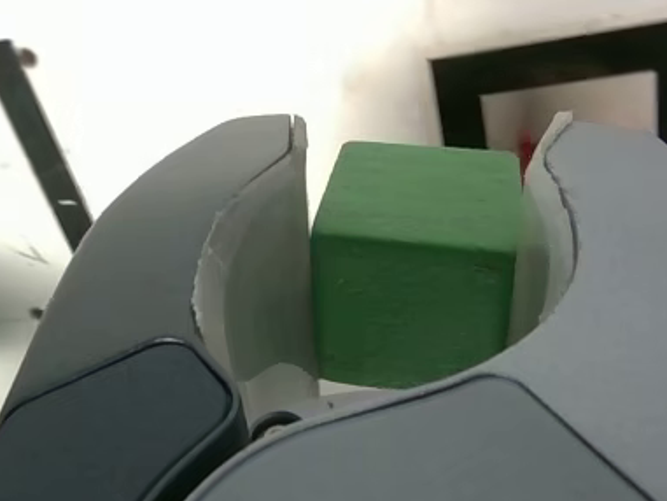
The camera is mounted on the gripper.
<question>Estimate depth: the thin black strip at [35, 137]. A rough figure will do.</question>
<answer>The camera is 304mm from the thin black strip at [35, 137].</answer>
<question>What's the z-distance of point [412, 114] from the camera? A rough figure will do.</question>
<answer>Around 270mm.</answer>
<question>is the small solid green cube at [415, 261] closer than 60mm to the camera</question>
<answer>no</answer>
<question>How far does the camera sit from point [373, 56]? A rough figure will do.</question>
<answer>About 259mm from the camera.</answer>
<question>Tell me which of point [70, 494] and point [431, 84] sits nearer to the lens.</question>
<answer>The closer one is point [70, 494].</answer>
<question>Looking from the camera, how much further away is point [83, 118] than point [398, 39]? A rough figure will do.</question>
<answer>That's about 41mm.</answer>
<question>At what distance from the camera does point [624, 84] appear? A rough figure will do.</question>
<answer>Somewhere near 251mm.</answer>
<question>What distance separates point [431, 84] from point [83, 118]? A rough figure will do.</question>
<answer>About 153mm.</answer>
